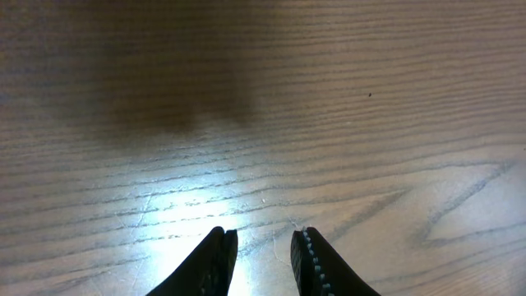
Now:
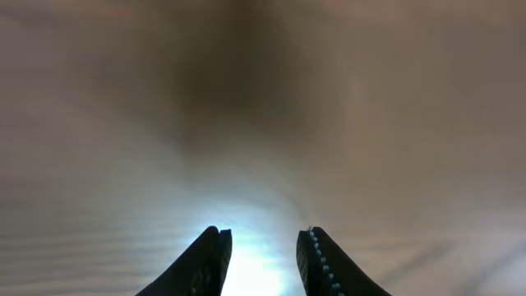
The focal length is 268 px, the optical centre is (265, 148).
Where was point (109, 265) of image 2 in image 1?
out of view
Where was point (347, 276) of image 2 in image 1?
on the gripper
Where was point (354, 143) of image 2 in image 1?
[297, 70]
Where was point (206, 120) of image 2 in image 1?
[68, 35]
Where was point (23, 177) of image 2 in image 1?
out of view
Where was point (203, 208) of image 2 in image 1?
[86, 168]
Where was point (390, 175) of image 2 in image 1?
[343, 112]
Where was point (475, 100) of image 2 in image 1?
[448, 14]
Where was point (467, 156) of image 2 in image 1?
[432, 87]
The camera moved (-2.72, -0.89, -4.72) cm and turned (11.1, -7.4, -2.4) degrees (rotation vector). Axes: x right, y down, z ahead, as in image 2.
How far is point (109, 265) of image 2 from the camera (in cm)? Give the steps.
Match in image 1: out of view, so can't triangulate
Depth ≈ 16.9 cm
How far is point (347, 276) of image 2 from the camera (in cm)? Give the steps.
Match in image 1: it moves with the camera, so can't triangulate
Depth ≈ 6.1 cm
